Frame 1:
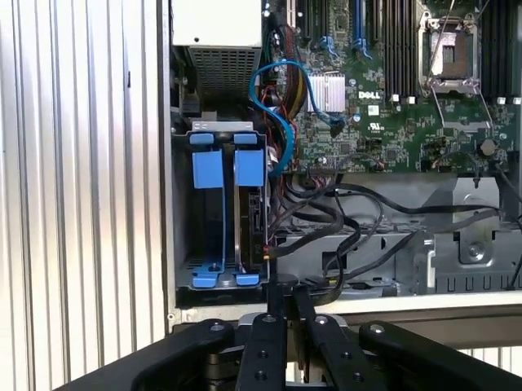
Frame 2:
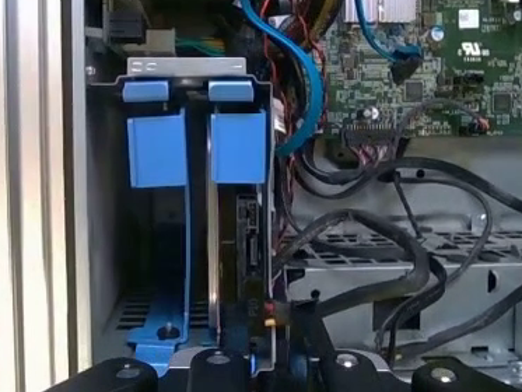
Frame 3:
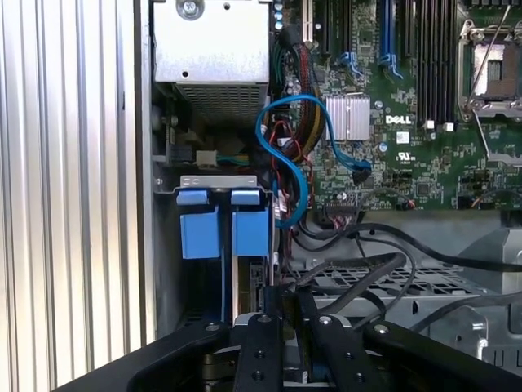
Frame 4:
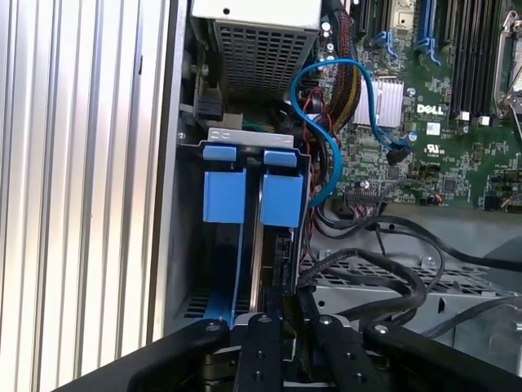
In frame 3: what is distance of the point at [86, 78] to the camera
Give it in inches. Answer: Measured from the camera, the point at [86, 78] is 12.7 inches away.
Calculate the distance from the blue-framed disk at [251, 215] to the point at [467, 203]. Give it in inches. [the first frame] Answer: The straight-line distance between the blue-framed disk at [251, 215] and the point at [467, 203] is 8.7 inches.
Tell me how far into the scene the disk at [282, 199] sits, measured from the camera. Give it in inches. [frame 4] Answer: The estimated depth of the disk at [282, 199] from the camera is 6.6 inches.
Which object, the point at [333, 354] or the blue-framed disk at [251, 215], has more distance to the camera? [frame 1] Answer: From the camera's viewpoint, the farther of the point at [333, 354] and the blue-framed disk at [251, 215] is the blue-framed disk at [251, 215].
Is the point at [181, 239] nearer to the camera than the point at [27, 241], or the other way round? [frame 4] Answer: Of the point at [27, 241] and the point at [181, 239], nearest the camera position is the point at [181, 239].
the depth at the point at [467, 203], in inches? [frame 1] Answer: The point at [467, 203] is at a depth of 12.3 inches.
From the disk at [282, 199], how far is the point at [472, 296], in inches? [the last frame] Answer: The real-world distance between the disk at [282, 199] and the point at [472, 296] is approximately 6.8 inches.
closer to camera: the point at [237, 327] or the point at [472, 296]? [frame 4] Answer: From the camera's viewpoint, the closer of the point at [237, 327] and the point at [472, 296] is the point at [237, 327].
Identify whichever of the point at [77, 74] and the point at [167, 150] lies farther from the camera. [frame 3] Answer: Checking the point at [77, 74] against the point at [167, 150], the farther from the camera turns out to be the point at [77, 74].
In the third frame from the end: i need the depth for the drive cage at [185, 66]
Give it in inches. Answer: The image puts the drive cage at [185, 66] at a depth of 7.9 inches.
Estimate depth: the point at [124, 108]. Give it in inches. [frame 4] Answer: From where the picture was taken, the point at [124, 108] is about 12.0 inches away.
